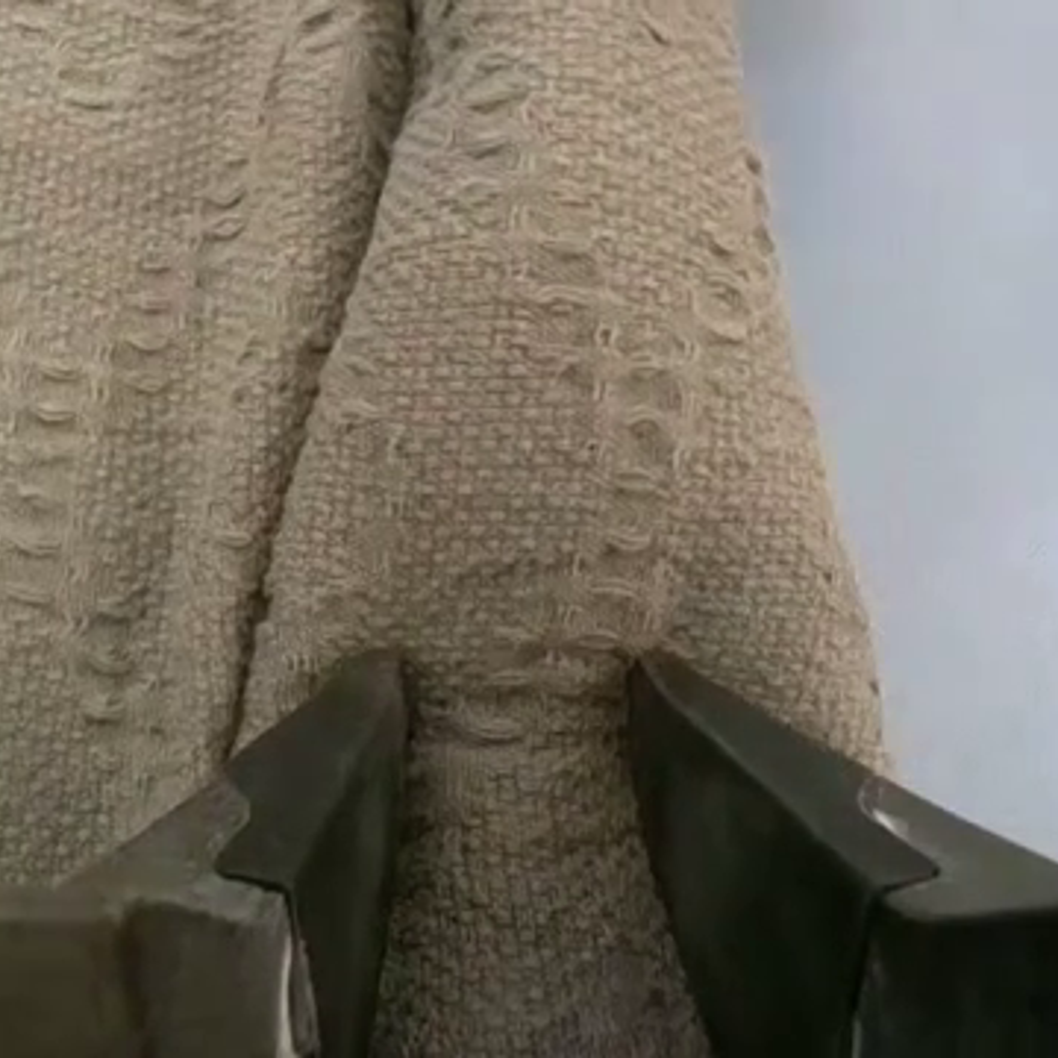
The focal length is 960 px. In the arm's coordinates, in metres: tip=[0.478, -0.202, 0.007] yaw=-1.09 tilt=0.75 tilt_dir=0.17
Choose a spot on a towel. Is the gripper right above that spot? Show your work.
Towel: pixel (4, 380)
Going straight down, the gripper lands at: (510, 704)
Offset right in the picture ~ -0.065 m
Offset up in the picture ~ 0.048 m
Picture right, in the arm's axes = (cos(yaw), sin(yaw)) = (cos(-1.09), sin(-1.09)) = (0.462, -0.887)
Picture up, in the arm's axes = (-sin(yaw), cos(yaw)) = (0.887, 0.462)
Move = offset right * picture right + offset up * picture up = -0.065 * (0.462, -0.887) + 0.048 * (0.887, 0.462) = (0.013, 0.080) m
Goal = tip + move = (0.478, -0.202) + (0.013, 0.080) = (0.491, -0.122) m
Length of the move = sqrt(0.013**2 + 0.080**2) = 0.081 m
Lined up (within 0.02 m)? 0.081 >= 0.02, so no
